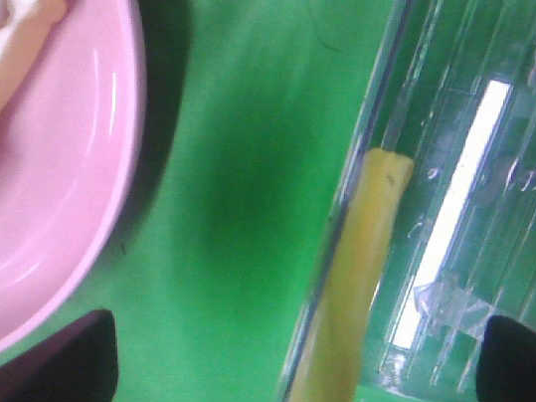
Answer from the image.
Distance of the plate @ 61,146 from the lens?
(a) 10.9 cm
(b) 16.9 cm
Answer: b
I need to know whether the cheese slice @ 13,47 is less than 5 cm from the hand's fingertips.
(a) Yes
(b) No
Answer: b
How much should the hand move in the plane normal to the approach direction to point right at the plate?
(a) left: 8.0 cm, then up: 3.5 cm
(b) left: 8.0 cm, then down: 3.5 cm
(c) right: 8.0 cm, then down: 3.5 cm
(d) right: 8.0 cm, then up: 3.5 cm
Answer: a
